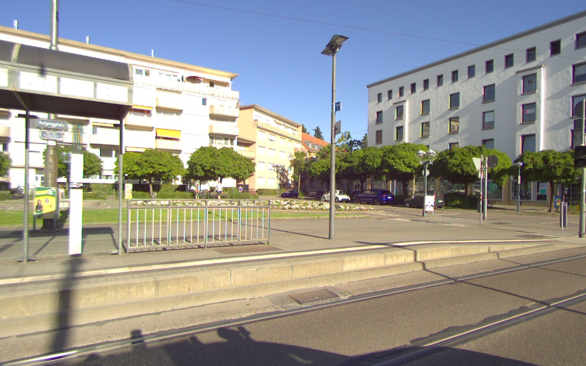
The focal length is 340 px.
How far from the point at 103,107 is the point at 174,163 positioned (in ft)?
92.5

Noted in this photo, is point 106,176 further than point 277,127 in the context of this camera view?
No

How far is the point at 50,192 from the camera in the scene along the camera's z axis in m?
9.65

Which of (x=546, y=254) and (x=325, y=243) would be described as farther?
(x=546, y=254)

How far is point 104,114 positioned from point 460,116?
148 ft

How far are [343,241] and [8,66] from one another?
609 centimetres

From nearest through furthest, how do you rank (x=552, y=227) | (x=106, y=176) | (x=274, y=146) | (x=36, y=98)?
(x=36, y=98) → (x=552, y=227) → (x=106, y=176) → (x=274, y=146)

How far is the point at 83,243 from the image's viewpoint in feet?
22.3

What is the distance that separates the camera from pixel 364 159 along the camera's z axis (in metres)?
38.0

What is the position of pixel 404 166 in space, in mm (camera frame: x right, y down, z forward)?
(11304, -1621, 35458)

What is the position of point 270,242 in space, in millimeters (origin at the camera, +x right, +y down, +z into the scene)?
(-478, 1207, 7257)

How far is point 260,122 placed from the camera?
6362cm

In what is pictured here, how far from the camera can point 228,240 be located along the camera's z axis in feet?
23.7

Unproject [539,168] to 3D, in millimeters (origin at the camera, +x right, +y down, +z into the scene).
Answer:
(18546, -1059, 26504)

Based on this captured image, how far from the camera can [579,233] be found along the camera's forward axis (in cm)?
1224

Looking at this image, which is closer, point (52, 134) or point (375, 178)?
point (52, 134)

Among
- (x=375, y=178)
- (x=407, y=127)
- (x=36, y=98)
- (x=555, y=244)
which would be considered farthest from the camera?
(x=375, y=178)

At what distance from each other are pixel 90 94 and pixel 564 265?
9.05 metres

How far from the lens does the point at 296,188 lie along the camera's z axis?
67.2 meters

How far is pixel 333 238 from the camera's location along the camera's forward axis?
7.88 m

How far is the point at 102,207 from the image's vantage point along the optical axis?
16018mm

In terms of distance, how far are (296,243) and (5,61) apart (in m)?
5.39

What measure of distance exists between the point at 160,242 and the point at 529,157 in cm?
2873
